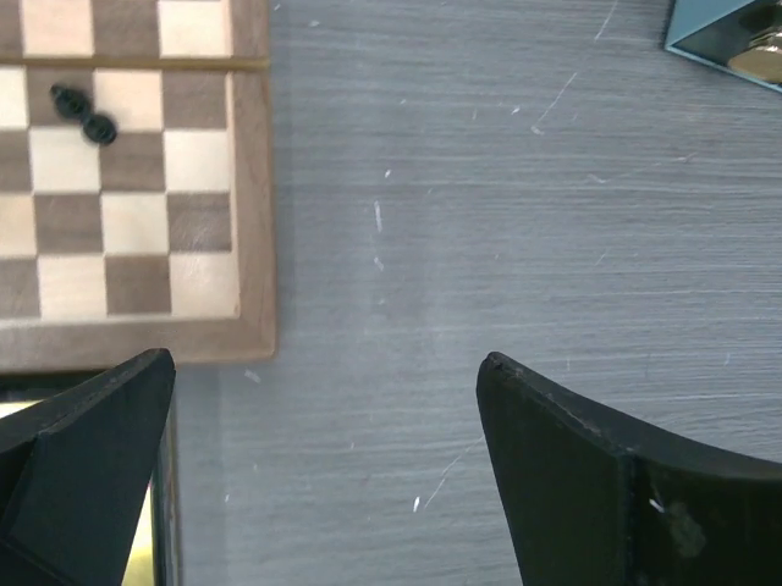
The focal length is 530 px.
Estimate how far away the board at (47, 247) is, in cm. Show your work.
Physical span ≈ 14.3 cm
Opposite edges: (47, 67), (47, 370)
Span in pixels = 370 - 67 = 303 px
Depth = focal length * physical span / span in pixels = 530 * 14.3 / 303 = 25.0 cm
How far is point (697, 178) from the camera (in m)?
0.333
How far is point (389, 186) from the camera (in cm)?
30.2
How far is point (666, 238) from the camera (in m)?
0.332
